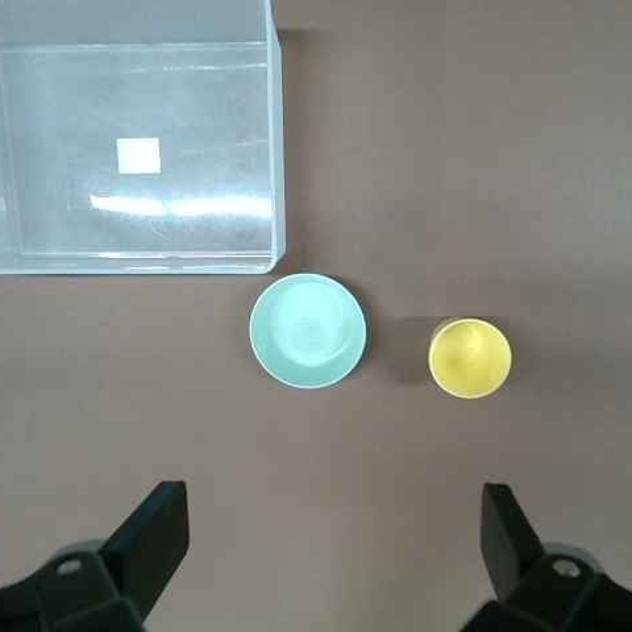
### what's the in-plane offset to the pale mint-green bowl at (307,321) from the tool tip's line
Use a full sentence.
Lining the jaws up with the pale mint-green bowl requires a translation of 5.5 centimetres to the left and 2.7 centimetres up.

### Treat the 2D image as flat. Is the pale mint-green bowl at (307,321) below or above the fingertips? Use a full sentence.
The pale mint-green bowl at (307,321) appears above the fingertips in the 2D image.

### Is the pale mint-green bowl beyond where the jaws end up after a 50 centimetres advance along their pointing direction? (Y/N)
N

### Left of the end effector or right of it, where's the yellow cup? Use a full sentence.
From the hand's current position, the yellow cup is to the right.

